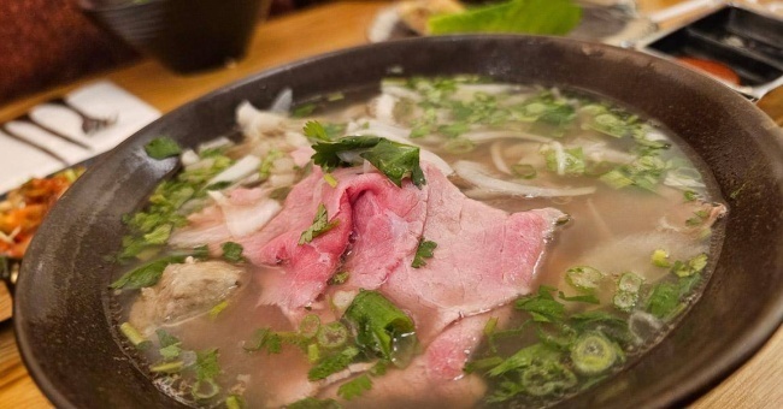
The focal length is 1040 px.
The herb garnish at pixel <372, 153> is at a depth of 13.8 inches.
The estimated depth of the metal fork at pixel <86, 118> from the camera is 21.0 inches.
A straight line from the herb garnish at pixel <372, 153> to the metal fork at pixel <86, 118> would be 9.4 inches long.
